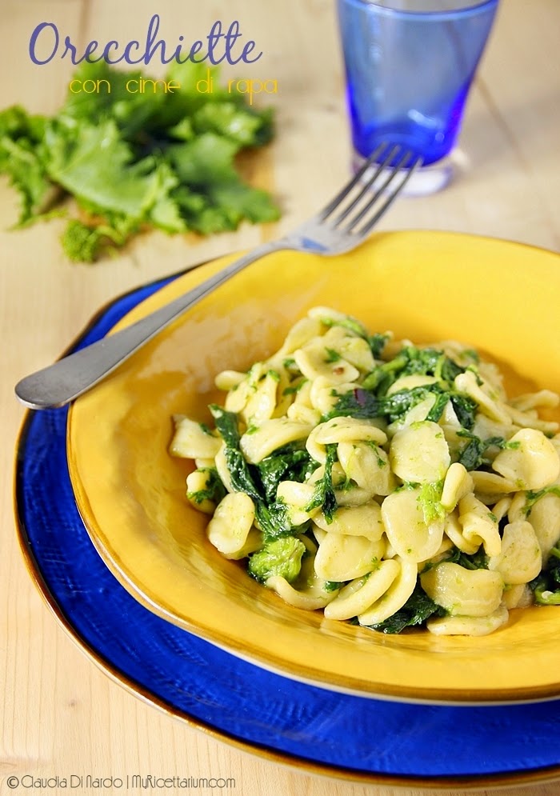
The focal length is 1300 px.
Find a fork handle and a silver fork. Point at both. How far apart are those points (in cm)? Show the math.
Fork handle: pixel (118, 343), depth ≈ 45.4 cm
Silver fork: pixel (306, 239), depth ≈ 51.4 cm
Difference across the image ≈ 8.0 cm
Depth difference = 51.4 - 45.4 = 6.0 cm
Distance = √(difference across the image² + depth difference²) = √(8.0² + 6.0²) = 10.0 cm
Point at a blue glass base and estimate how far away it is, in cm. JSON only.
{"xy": [422, 174], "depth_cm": 62.7}
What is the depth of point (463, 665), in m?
0.37
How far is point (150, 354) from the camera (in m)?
0.46
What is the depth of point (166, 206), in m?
0.60
